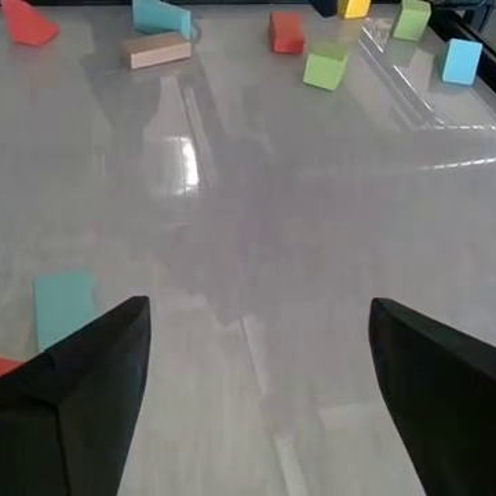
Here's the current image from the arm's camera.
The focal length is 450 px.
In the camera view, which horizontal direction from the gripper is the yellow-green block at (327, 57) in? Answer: right
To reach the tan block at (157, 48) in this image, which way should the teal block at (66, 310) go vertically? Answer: up
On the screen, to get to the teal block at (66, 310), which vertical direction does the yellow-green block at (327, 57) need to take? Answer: down
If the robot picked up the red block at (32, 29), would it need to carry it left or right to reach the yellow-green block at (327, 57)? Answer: right
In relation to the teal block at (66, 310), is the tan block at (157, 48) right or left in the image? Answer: right
